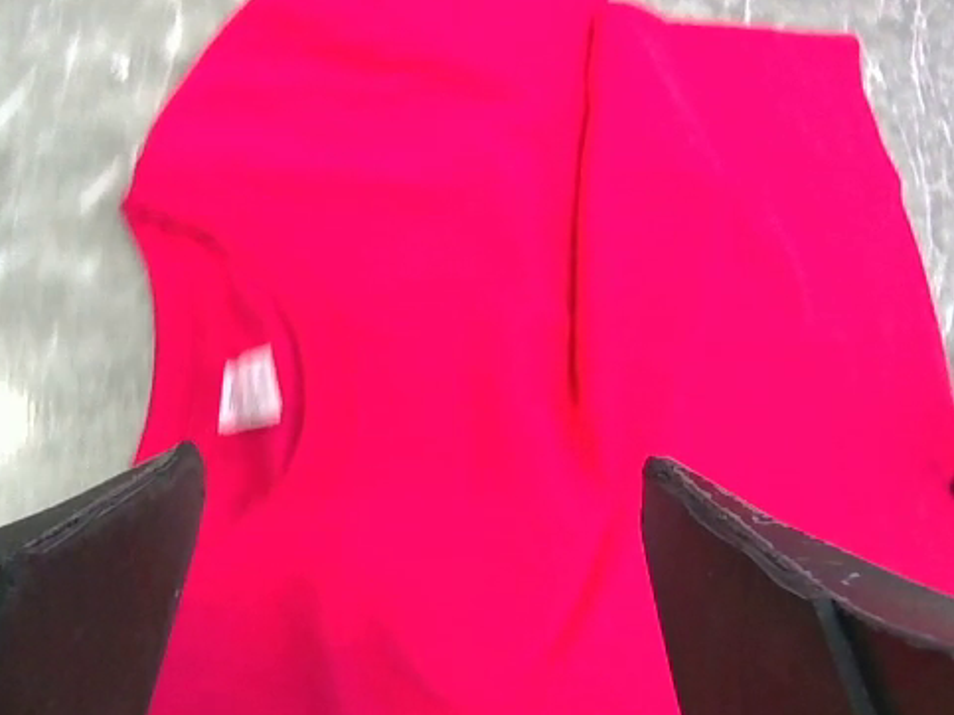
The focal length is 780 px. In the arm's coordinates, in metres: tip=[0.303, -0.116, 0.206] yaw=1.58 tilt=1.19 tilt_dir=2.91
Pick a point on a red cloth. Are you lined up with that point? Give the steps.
Red cloth: at (546, 236)
Spot straight below the gripper: (201, 517)
Error right in the image ~ 0.168 m
Error up in the image ~ 0.157 m
Image right, in the arm's axes = (cos(yaw), sin(yaw)) = (cos(1.58), sin(1.58)) = (-0.009, 1.000)
Image up, in the arm's axes = (-sin(yaw), cos(yaw)) = (-1.000, -0.009)
Move = error right * image right + error up * image up = 0.168 * (-0.009, 1.000) + 0.157 * (-1.000, -0.009) = (-0.159, 0.167) m
Target = tip + move = (0.303, -0.116) + (-0.159, 0.167) = (0.144, 0.051) m
Length of the move = sqrt((-0.159)**2 + 0.167**2) = 0.231 m
Lined up (within 0.02 m)? 0.231 >= 0.02, so no
